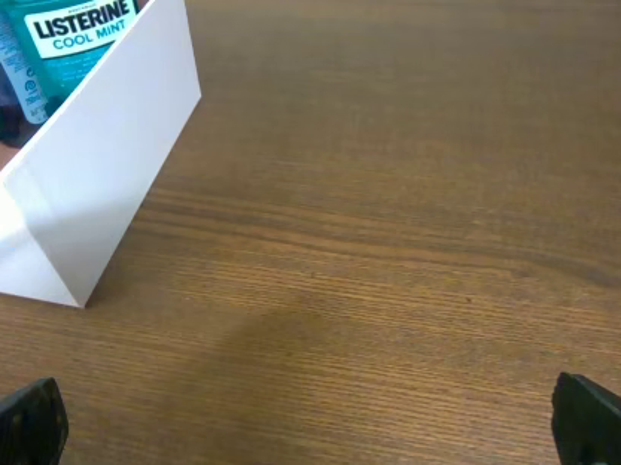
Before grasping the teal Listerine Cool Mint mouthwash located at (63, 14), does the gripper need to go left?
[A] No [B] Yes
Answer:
[B] Yes
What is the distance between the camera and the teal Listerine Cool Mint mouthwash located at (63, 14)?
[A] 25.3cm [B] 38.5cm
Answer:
[A] 25.3cm
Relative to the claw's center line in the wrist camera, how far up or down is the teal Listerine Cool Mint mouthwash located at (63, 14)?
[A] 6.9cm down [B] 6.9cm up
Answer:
[B] 6.9cm up
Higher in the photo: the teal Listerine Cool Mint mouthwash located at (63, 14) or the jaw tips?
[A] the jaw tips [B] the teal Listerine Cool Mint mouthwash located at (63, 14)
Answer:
[B] the teal Listerine Cool Mint mouthwash located at (63, 14)
